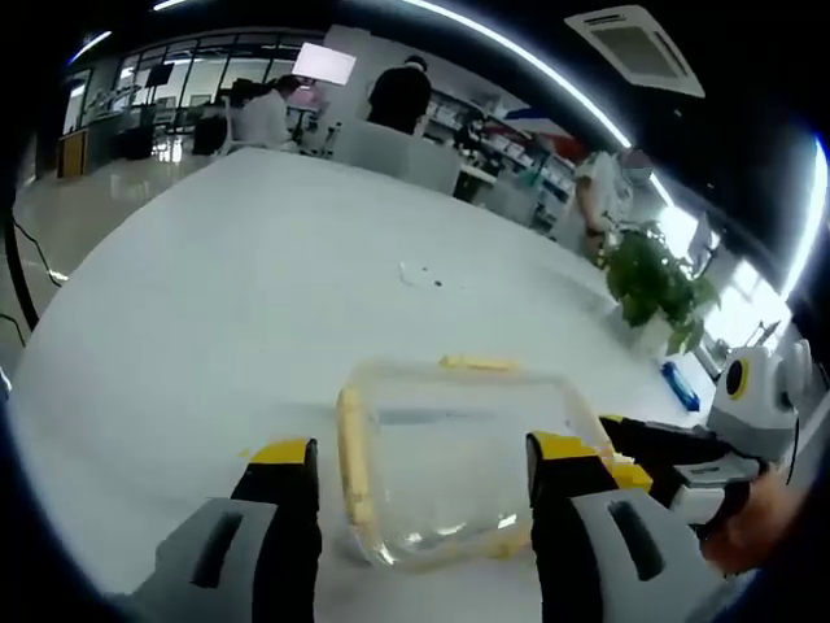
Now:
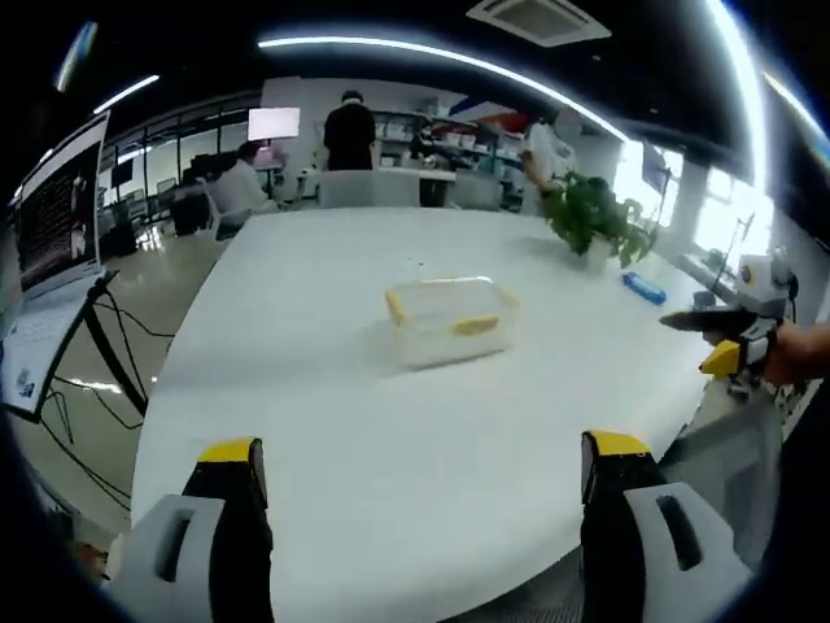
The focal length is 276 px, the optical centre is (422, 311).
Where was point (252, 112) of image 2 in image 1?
[305, 46]
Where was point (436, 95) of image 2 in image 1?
[499, 94]
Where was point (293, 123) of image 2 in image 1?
[344, 71]
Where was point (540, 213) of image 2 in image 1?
[580, 251]
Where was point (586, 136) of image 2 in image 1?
[632, 186]
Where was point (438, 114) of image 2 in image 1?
[495, 113]
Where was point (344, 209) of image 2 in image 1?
[360, 169]
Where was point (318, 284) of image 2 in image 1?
[255, 274]
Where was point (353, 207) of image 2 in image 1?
[372, 170]
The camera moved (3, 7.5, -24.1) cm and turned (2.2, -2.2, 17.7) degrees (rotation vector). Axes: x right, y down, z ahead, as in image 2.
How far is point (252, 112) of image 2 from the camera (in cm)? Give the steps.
Match in image 1: (305, 46)
Lens distortion: too large to triangulate
Depth by eye ≈ 174.8 cm
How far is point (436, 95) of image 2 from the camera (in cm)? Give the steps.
Match in image 1: (499, 94)
Lens distortion: too large to triangulate
Depth by eye ≈ 419.3 cm
